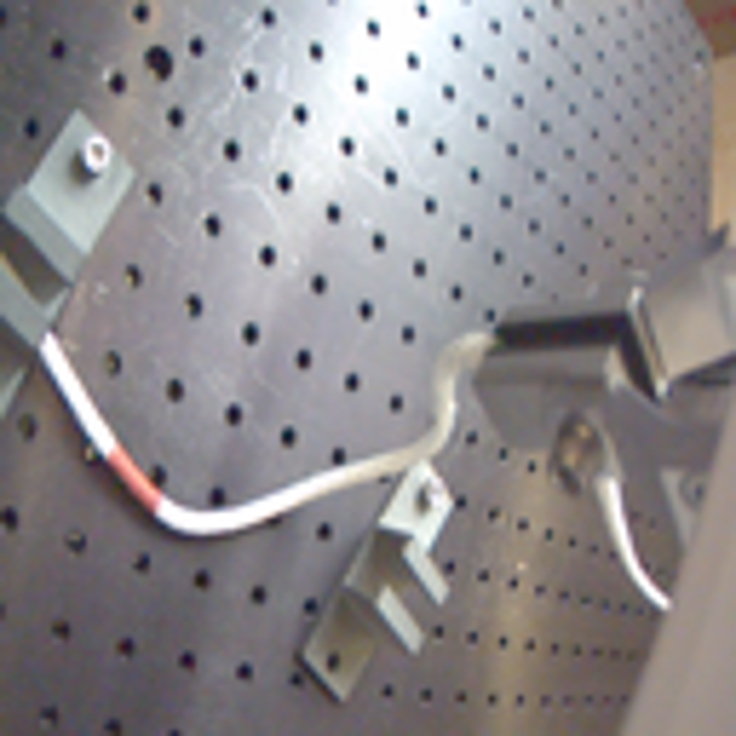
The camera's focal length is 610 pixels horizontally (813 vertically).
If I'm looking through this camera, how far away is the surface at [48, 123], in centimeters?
The surface at [48, 123] sits about 19 cm away.

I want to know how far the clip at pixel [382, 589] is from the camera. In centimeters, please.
It's 24 cm away.

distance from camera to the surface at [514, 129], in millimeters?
Estimated at 328 mm.

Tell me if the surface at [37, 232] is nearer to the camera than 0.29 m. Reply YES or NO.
YES

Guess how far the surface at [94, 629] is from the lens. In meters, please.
0.20 m from the camera.

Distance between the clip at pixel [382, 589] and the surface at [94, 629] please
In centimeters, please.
Just about 11 cm.

